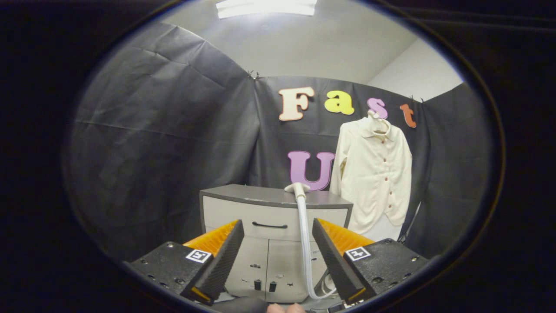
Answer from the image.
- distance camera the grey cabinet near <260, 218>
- 0.403 m
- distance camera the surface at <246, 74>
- 0.902 m
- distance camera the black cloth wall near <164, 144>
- 0.416 m
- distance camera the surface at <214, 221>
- 0.415 m
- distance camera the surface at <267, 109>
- 0.981 m
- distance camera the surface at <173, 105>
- 0.409 m
